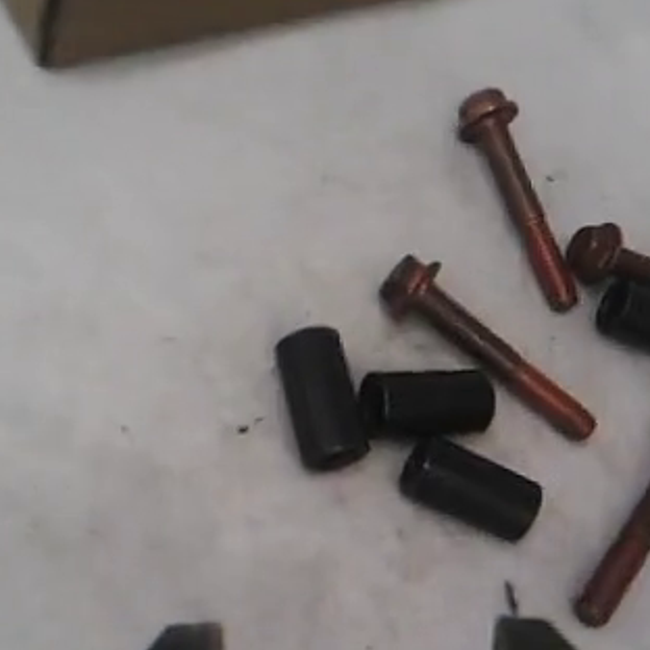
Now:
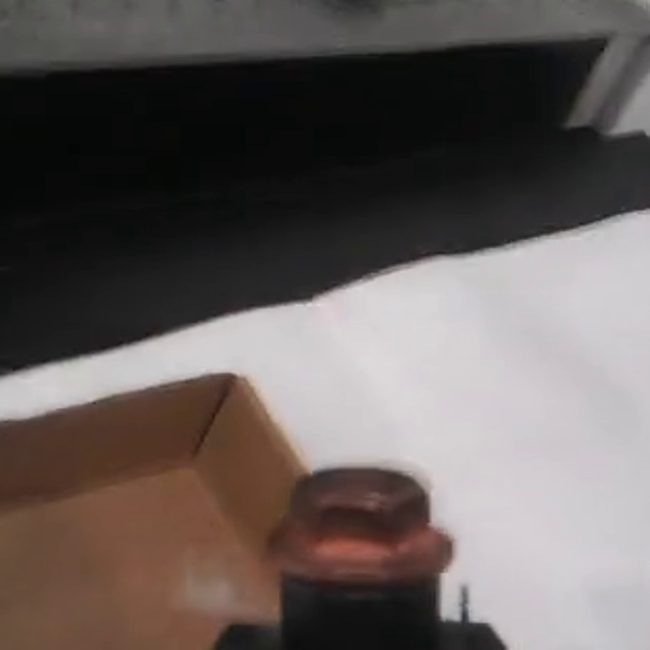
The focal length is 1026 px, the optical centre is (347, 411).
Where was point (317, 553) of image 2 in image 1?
moved
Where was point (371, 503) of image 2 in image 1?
moved
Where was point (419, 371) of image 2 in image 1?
out of view
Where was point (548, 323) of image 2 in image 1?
out of view
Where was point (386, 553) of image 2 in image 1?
moved
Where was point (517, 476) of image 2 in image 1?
out of view
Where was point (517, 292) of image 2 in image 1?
out of view
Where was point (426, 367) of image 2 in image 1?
out of view
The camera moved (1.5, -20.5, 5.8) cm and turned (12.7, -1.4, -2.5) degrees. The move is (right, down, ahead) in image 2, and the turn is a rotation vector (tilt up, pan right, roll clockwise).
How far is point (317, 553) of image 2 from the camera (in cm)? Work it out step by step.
Same point in image 1: it moved, so can't triangulate
Depth: about 10.2 cm
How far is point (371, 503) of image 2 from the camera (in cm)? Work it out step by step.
Same point in image 1: it moved, so can't triangulate
Depth: about 10.3 cm
